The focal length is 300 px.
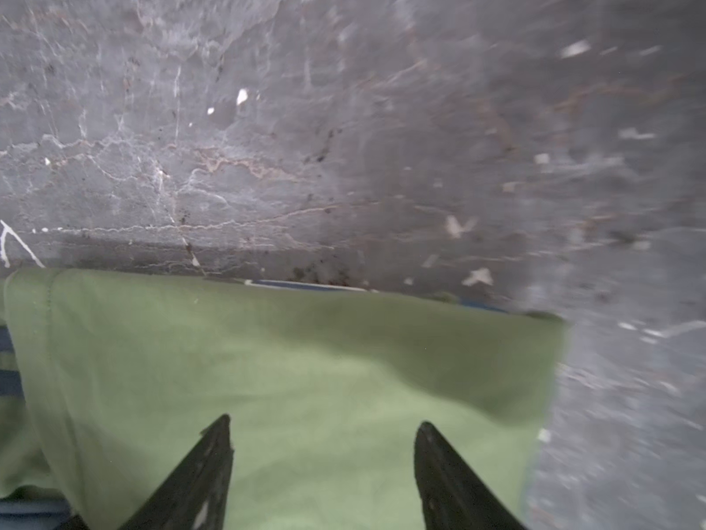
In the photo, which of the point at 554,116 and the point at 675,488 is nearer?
the point at 554,116

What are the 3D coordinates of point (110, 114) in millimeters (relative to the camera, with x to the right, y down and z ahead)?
(-121, -70, 136)

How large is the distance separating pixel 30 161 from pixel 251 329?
149 mm

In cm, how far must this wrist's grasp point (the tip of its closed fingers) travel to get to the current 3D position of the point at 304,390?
4.3

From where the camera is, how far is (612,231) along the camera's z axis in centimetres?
13.6

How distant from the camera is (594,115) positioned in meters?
0.13

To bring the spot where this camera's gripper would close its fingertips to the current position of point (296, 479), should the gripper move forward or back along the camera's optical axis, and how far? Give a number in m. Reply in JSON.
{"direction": "forward", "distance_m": 0.052}

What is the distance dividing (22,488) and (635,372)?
35.0 cm

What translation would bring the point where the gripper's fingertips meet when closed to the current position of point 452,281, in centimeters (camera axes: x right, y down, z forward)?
(5.6, -4.3, 4.9)

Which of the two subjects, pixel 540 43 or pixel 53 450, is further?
pixel 53 450

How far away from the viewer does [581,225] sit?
137mm

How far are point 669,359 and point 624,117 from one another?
0.10m

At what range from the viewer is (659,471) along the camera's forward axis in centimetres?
15.4

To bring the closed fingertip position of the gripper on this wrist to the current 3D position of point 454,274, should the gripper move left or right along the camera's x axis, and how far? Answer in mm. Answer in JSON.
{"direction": "right", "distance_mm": 56}

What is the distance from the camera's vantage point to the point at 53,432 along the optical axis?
0.15m

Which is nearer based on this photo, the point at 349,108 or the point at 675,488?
the point at 349,108

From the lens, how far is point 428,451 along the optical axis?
0.281ft

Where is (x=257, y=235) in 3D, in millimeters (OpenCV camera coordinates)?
(-48, -14, 143)

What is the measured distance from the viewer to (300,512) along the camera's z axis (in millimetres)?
151

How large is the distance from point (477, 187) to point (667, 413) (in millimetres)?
129

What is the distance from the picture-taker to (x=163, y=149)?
0.452 feet

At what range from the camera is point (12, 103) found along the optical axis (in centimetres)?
13.7

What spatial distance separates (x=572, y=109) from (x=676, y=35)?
1.51 inches

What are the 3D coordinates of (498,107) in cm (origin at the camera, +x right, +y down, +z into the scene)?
(5.9, -6.1, 13.0)

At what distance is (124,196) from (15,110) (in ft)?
0.23
